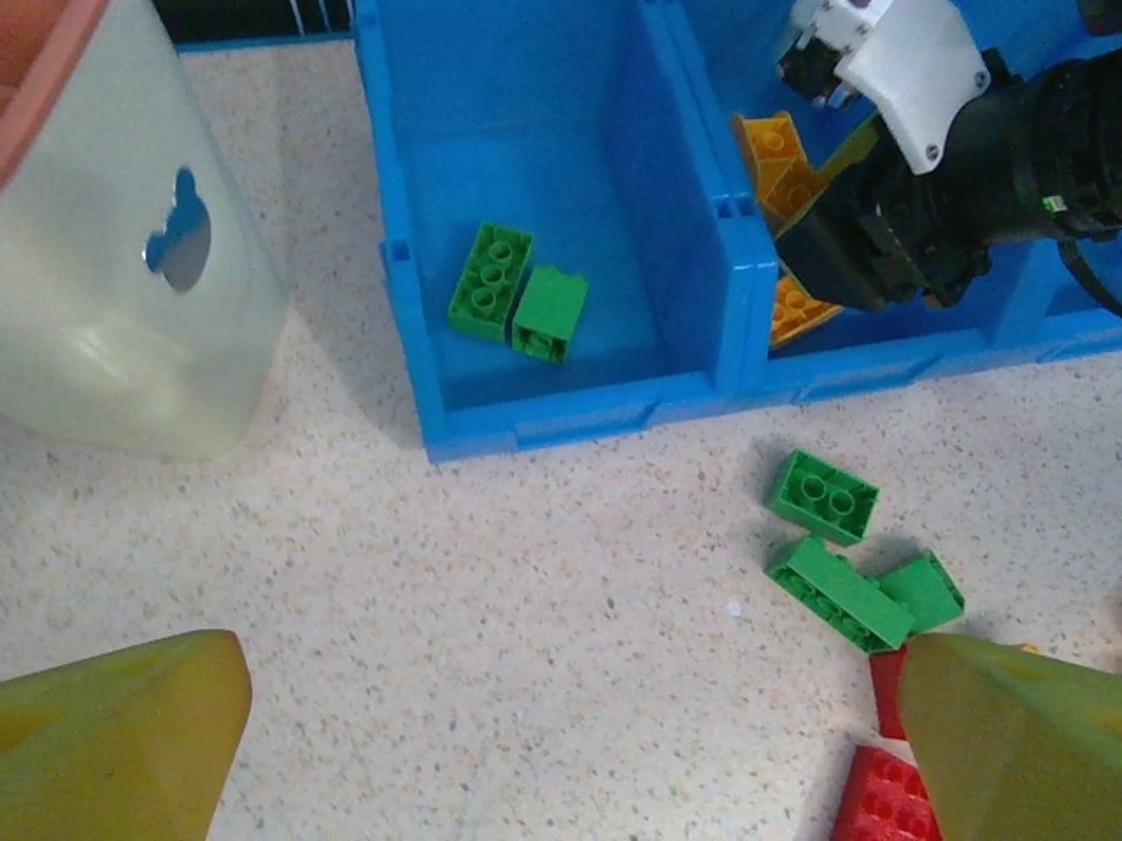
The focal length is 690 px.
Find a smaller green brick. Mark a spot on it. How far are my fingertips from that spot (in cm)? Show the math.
Where the fingertips would meet: pixel (569, 669), depth: about 9.3 cm
Smaller green brick: pixel (921, 586), depth: about 33.3 cm
Forward = object depth - fingertip depth = 33.3 - 9.3 = 24.0 cm
Right of the fingertips: about 17.6 cm
Down from the fingertips: about 4.8 cm
Total distance = sqrt(forward^2 + right^2 + down^2) = sqrt(24.0^2 + 17.6^2 + 4.8^2) = 30.1 cm
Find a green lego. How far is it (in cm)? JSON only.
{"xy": [484, 296], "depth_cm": 38.3}
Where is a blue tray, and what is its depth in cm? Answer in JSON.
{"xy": [558, 121], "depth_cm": 44.3}
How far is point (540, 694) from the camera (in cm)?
32.7
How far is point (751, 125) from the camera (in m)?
0.412
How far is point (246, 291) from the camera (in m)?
0.330
